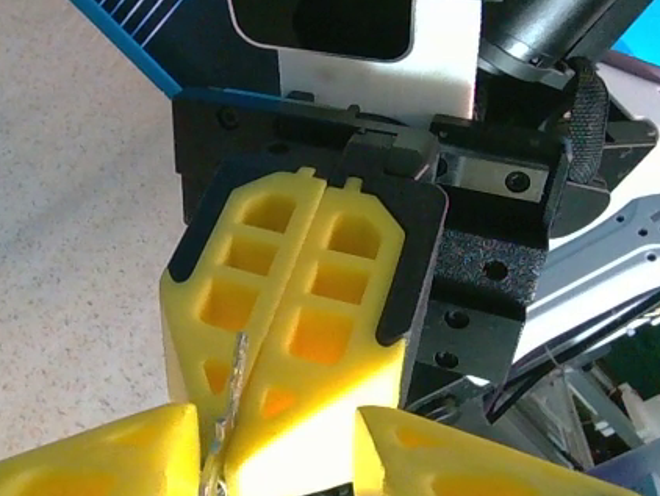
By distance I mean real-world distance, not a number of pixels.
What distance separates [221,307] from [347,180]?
40mm

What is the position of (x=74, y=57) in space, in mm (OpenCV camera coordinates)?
(-268, -200, 605)

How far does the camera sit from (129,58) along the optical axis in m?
0.701

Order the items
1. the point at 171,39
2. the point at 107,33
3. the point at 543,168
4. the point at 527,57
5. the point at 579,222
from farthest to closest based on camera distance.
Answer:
the point at 171,39 > the point at 107,33 > the point at 579,222 > the point at 527,57 > the point at 543,168

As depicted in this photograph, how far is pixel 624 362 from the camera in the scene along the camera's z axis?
4.620 ft

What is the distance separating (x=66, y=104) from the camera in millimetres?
549

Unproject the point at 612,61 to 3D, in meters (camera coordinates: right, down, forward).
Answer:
(0.138, -0.092, 0.308)

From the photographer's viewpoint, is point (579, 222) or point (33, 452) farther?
point (579, 222)

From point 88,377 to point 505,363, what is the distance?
0.311 metres

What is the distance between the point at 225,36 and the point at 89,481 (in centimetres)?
73.4

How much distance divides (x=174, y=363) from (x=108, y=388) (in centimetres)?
32.2

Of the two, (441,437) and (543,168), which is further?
(543,168)

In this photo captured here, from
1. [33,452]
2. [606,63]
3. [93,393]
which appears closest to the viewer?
[33,452]

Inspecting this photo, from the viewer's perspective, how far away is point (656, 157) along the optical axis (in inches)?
11.87

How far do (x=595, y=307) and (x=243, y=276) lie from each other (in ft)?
1.280

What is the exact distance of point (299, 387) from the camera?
107mm

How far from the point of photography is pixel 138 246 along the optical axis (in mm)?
511

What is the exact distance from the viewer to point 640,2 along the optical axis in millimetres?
208

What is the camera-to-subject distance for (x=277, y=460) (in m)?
0.106

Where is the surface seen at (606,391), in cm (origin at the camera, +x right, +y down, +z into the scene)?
(57.5, 30.0, 135.5)

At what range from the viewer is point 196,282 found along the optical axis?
0.120m

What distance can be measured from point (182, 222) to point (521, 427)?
2.012 feet

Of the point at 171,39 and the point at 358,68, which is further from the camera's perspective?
the point at 171,39
